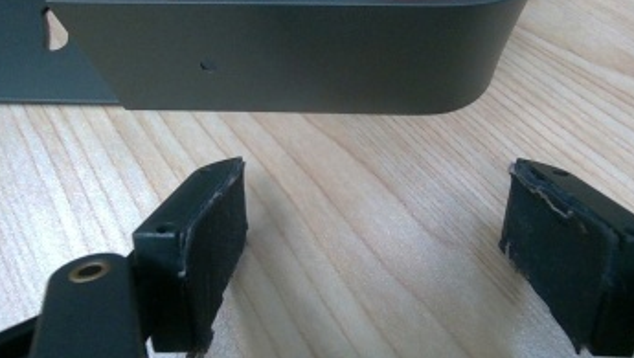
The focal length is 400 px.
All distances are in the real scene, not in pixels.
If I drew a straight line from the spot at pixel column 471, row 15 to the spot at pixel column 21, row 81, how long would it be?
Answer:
138 millimeters.
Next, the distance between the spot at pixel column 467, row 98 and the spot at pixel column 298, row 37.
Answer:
55 millimeters.
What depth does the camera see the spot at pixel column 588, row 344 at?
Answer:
63 millimeters.
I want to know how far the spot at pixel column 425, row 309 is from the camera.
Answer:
95 millimeters.
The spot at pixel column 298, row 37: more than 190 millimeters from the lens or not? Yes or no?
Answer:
No.
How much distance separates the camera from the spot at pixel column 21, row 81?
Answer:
132 millimeters.
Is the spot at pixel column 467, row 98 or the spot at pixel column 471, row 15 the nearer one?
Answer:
The spot at pixel column 471, row 15.
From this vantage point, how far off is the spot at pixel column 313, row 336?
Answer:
94 millimeters.
